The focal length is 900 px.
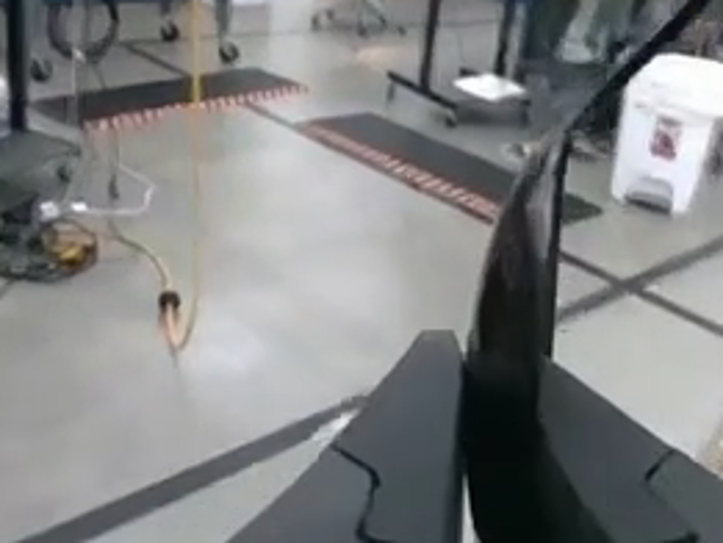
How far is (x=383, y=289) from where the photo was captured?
2964 millimetres

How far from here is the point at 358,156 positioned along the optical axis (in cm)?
407.3

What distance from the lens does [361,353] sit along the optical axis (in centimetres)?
258.5

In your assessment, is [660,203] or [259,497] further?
[660,203]

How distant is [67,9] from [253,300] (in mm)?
1958

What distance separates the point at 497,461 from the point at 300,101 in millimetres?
4721

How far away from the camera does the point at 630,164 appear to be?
3.904 meters

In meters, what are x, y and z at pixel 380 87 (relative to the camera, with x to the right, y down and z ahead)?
(0.114, -1.059, 5.092)

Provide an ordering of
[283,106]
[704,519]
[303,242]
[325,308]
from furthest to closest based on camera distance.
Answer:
[283,106] → [303,242] → [325,308] → [704,519]

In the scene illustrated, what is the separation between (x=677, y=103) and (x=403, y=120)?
4.729 ft

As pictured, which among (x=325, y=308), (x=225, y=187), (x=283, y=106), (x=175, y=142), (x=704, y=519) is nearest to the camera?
(x=704, y=519)

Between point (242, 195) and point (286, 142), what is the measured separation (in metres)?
0.667

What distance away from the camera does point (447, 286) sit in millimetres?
3034

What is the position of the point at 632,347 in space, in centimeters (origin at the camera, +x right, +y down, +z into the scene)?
(84.8, 23.4, 279.0)

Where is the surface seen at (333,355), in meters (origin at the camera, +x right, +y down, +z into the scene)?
(-0.075, 0.233, 2.553)

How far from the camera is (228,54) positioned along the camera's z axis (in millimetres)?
5341

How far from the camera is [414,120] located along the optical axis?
464.6 centimetres

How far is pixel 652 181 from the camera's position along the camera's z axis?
3.893 metres

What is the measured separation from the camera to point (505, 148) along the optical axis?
14.599 ft

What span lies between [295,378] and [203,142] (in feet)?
6.071

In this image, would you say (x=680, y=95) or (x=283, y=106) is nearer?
(x=680, y=95)

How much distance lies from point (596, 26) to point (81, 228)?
3.258 m

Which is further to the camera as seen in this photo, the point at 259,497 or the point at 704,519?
the point at 259,497
